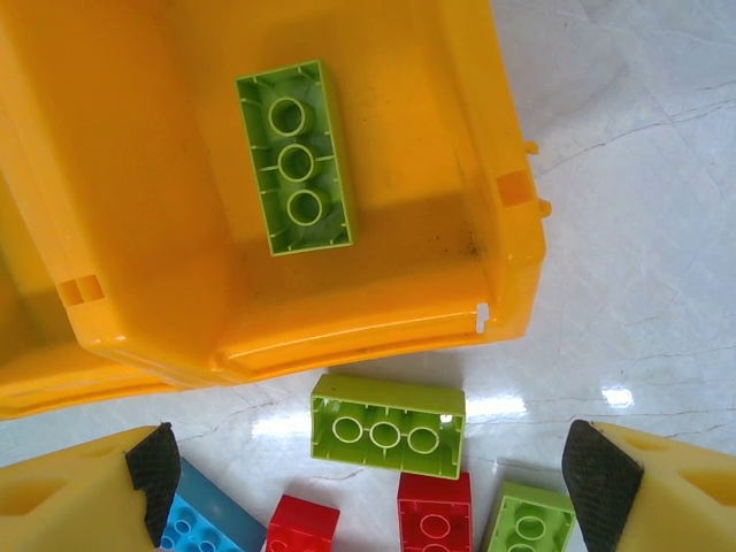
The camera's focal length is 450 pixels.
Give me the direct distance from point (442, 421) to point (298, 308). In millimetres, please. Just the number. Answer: 81
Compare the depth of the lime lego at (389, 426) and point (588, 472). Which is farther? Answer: lime lego at (389, 426)
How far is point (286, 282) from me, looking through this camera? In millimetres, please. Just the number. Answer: 195
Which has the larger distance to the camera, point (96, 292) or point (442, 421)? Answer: point (442, 421)
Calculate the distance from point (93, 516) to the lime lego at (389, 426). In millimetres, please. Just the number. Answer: 144
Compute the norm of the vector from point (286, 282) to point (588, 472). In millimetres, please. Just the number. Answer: 139
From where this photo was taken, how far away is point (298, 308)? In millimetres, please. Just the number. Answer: 172
